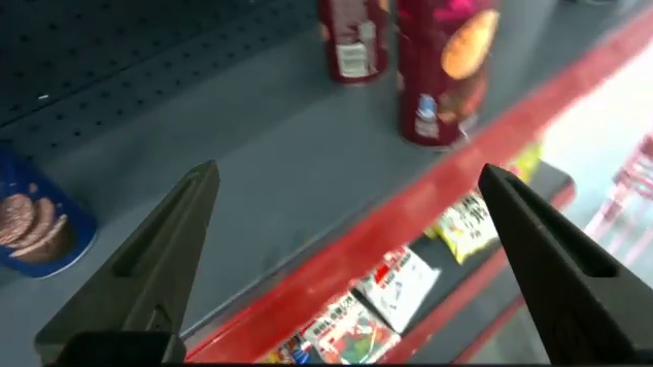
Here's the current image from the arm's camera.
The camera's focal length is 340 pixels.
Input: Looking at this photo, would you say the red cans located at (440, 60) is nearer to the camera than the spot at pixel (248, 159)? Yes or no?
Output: Yes
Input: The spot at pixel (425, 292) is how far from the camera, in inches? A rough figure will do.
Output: 24 inches
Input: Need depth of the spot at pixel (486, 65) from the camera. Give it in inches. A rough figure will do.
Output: 9 inches
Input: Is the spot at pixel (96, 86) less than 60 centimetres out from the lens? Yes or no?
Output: Yes
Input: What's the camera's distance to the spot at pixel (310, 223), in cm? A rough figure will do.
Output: 25 centimetres
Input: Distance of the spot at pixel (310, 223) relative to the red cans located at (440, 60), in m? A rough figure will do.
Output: 0.14 metres
